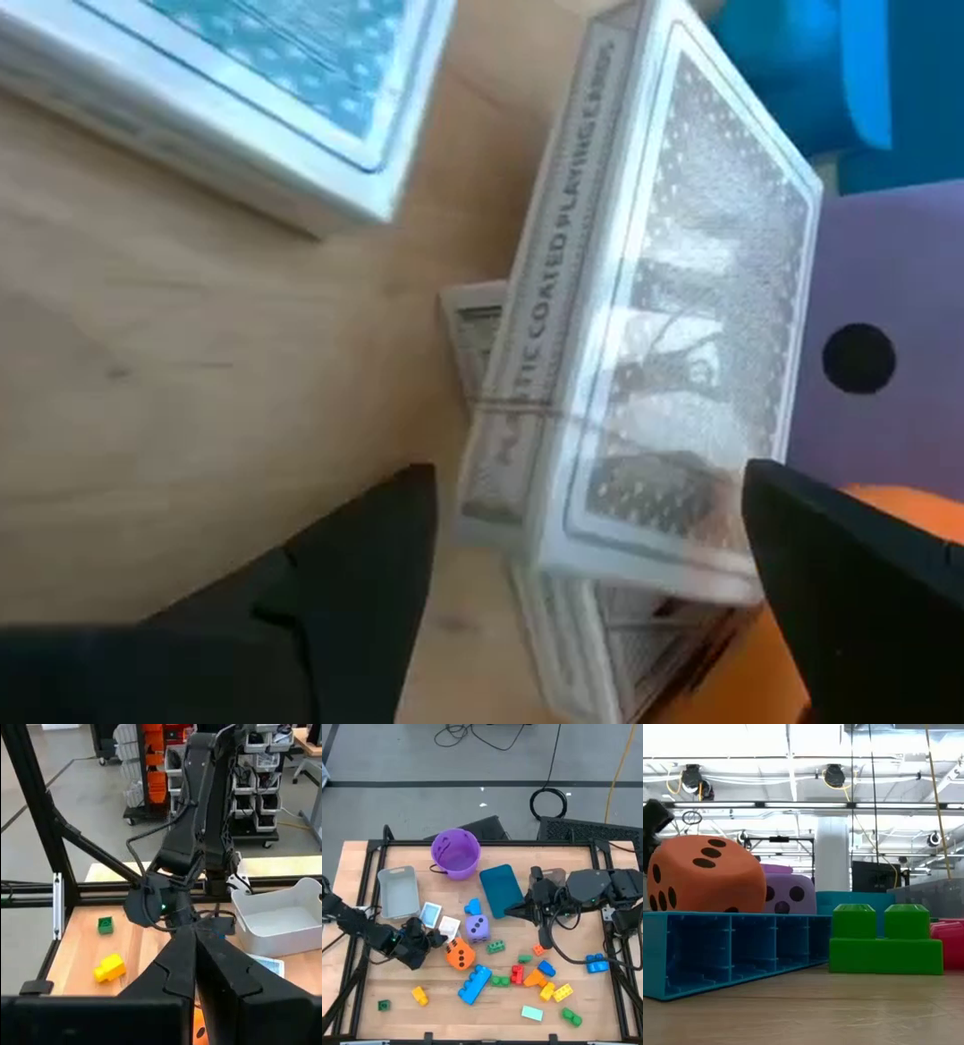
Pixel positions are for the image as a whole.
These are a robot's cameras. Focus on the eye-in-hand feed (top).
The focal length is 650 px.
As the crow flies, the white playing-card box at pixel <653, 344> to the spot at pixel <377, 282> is 0.046 metres.
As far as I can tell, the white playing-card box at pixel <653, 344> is 0.096 metres from the camera.
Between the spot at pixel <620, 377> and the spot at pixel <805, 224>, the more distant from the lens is the spot at pixel <805, 224>.
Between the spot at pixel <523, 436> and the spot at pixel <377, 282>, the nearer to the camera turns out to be the spot at pixel <523, 436>.
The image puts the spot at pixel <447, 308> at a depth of 0.119 metres.
